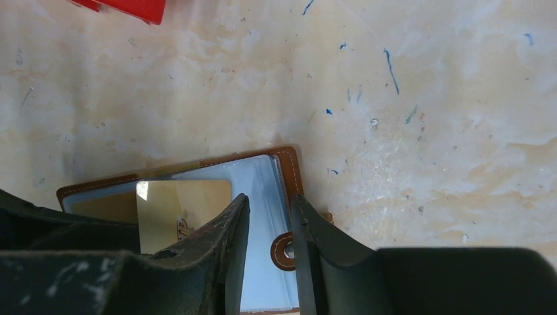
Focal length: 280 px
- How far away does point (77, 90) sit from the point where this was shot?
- 17.7 cm
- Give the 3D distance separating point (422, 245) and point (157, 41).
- 19.4 cm
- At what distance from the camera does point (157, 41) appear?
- 16.4 cm
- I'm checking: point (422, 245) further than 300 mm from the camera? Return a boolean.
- false
